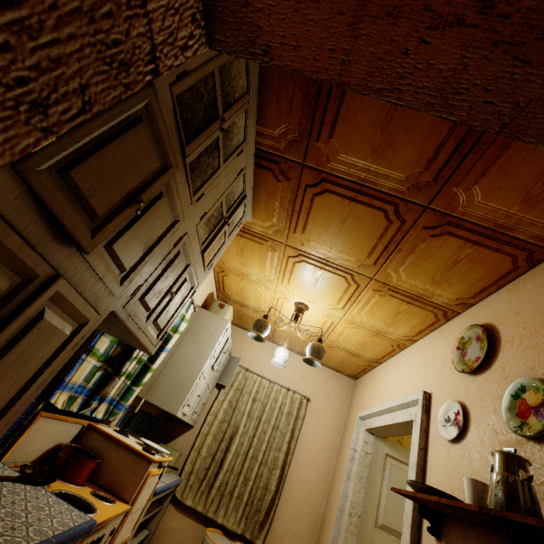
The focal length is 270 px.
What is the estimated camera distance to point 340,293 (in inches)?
108

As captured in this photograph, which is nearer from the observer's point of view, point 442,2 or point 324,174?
point 442,2

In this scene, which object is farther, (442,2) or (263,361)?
(263,361)

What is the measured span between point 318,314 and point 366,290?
0.84m

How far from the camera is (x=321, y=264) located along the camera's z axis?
2.53 meters

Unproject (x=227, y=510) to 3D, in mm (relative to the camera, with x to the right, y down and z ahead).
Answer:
(-535, 2857, 3260)

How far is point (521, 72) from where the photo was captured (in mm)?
555

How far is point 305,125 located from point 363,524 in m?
3.66

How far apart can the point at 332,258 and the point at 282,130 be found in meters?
1.15

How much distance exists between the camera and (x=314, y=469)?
3.65 m

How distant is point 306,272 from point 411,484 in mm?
1738

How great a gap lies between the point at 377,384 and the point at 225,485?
2.28 meters

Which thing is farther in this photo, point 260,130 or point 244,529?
point 244,529

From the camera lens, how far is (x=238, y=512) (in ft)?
10.7

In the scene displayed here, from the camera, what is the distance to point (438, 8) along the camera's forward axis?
21.0 inches

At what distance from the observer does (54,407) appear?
179 cm

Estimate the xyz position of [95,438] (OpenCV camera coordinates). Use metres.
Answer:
(-1.30, 1.23, 2.01)

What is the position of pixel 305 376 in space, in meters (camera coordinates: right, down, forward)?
(0.53, 1.65, 4.32)

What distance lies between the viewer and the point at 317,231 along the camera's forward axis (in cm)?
223

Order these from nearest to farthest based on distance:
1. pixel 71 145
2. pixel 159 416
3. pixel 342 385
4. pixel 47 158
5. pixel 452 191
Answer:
pixel 47 158 → pixel 71 145 → pixel 452 191 → pixel 159 416 → pixel 342 385

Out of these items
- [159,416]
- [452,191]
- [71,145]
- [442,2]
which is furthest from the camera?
[159,416]

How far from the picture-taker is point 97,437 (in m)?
2.01

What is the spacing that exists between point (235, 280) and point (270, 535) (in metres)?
3.08
